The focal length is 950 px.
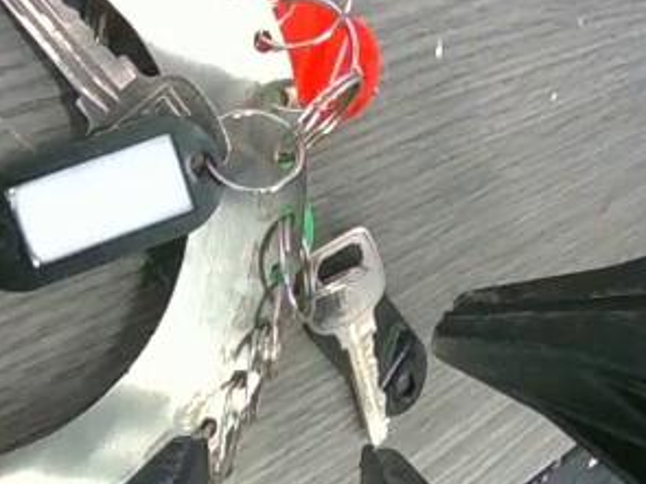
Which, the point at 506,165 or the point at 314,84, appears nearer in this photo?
the point at 314,84

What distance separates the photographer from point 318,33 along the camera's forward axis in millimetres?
197

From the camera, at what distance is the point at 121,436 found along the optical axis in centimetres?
17.3

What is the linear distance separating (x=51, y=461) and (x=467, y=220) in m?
0.13

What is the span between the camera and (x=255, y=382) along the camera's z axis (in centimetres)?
19.0

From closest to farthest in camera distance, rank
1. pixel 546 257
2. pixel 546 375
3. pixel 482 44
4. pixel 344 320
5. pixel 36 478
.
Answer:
pixel 36 478, pixel 546 375, pixel 344 320, pixel 482 44, pixel 546 257

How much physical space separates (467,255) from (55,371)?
119 mm

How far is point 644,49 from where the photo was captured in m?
0.30

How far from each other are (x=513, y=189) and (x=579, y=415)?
0.275 feet

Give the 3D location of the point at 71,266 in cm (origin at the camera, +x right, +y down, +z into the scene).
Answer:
(-4.4, 0.4, 16.5)

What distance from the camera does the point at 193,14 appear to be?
0.17 m

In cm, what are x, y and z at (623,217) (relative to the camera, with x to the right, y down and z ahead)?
(9.3, -0.7, 30.0)

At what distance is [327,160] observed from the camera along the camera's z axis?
21.5cm

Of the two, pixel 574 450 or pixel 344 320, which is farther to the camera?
pixel 574 450

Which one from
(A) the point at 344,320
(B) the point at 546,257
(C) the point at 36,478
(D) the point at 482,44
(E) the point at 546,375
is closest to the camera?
(C) the point at 36,478

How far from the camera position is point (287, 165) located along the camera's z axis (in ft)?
0.62

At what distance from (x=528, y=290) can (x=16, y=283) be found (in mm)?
98

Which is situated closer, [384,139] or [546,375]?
[546,375]

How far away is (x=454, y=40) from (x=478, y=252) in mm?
54

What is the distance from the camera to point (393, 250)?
0.760 feet

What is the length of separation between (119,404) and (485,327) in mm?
74

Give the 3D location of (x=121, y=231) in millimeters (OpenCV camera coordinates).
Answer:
(-36, -2, 167)

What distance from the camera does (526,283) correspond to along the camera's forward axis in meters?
0.19
